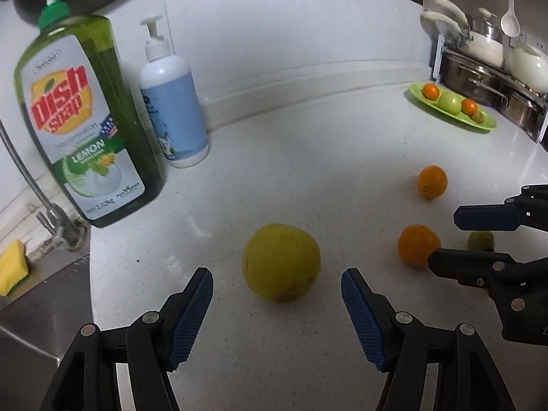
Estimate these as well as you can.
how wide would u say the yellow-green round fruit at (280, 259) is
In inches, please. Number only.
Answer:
1.8
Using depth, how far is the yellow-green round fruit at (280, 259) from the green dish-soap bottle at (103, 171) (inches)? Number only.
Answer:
7.2
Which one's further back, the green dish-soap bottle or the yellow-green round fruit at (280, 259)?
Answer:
green dish-soap bottle
